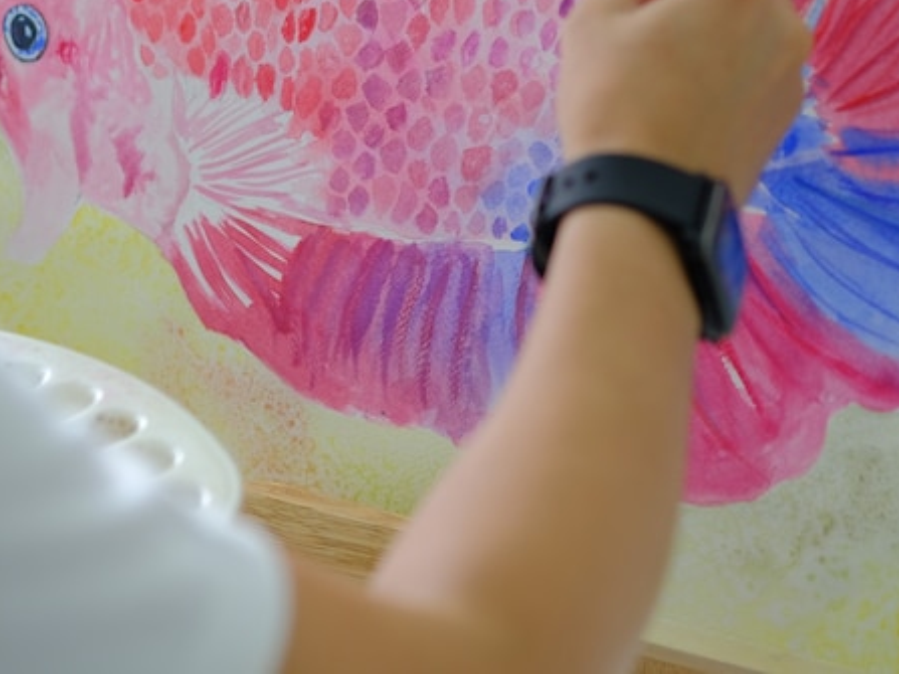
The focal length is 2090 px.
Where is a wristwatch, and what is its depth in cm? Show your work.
Location: (664, 206)
Edge pixels: (556, 172), (745, 268)
Span in the image = sqrt((745 - 556)**2 + (268 - 172)**2) = 212 px
Actual span ~ 6.7 cm
Distance from the camera = focal length * actual span / span in the image = 2090 * 6.7 / 212 = 66.1 cm
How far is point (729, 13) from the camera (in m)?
0.695
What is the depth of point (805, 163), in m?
0.933
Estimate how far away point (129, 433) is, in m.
0.940
